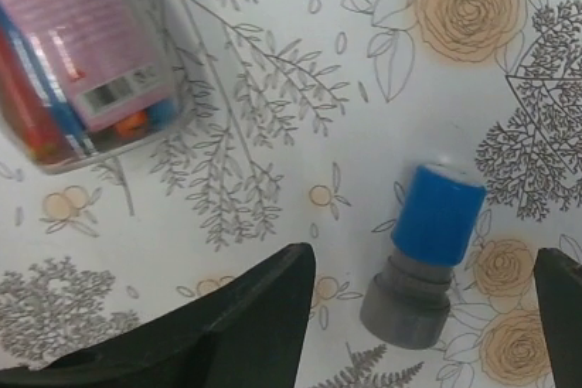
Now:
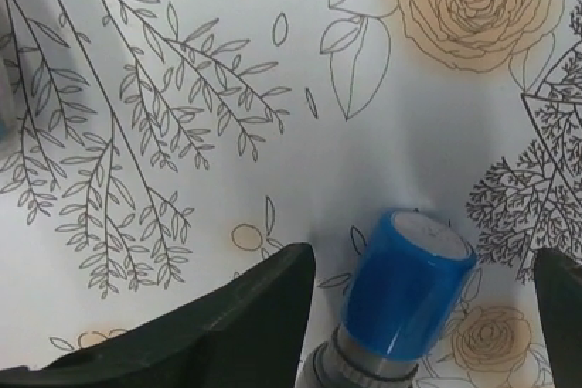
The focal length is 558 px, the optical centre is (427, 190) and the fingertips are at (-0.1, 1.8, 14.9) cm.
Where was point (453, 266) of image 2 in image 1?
[472, 191]
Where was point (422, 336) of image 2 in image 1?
[454, 246]
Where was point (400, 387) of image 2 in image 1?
[441, 290]
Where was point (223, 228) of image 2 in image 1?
[303, 189]
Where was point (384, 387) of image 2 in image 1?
[430, 288]
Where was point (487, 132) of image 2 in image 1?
[484, 104]
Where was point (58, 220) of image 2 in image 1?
[188, 191]
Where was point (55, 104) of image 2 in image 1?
[192, 105]
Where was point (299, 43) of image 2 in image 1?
[354, 51]
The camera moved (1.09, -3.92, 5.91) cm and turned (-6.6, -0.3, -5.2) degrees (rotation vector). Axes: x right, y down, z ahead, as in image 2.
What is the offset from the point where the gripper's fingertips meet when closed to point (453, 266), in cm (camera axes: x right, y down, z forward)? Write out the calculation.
Match in image 1: (472, 191)
Lens distortion: small
Without the rotation = (472, 191) rotated by (6.6, 0.3, 5.2) degrees = (478, 131)
Parallax in y = 131 − 266 = -135 px
Pixels from centre = 131 − 190 = -59 px
Depth = (focal length × move down − pixels from centre × move ahead) / parallax = (558 × (-3.92) − (-59) × 5.91) / (-135) = (-2187.36 − (-348.69)) / (-135) = -1838.67 / (-135) = 13.6 cm
Right of the camera = (x − centre x) × depth / focal length = (453 − 427) × 13.6 / 558 = 0.6 cm
Down from the camera = (y − centre y) × depth / focal length = (266 − 190) × 13.6 / 558 = 1.9 cm
Offset = (right, down, depth) − fingertips = (0.6, 1.9, 13.6) − (-0.1, 1.8, 14.9) = (0.7, 0.1, -1.3) cm
Between the fingers? yes
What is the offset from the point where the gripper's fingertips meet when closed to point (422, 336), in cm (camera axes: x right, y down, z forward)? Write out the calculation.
Match in image 1: (454, 246)
Lens distortion: small
Without the rotation = (454, 246) rotated by (6.6, 0.3, 5.2) degrees = (455, 184)
Parallax in y = 184 − 336 = -152 px
Pixels from centre = 184 − 190 = -6 px
Depth = (focal length × move down − pixels from centre × move ahead) / parallax = (558 × (-3.92) − (-6) × 5.91) / (-152) = (-2187.36 − (-35.46)) / (-152) = -2151.9 / (-152) = 14.2 cm
Right of the camera = (x − centre x) × depth / focal length = (422 − 427) × 14.2 / 558 = -0.1 cm
Down from the camera = (y − centre y) × depth / focal length = (336 − 190) × 14.2 / 558 = 3.7 cm
Offset = (right, down, depth) − fingertips = (-0.1, 3.7, 14.2) − (-0.1, 1.8, 14.9) = (0.0, 1.9, -0.7) cm
Between the fingers? yes
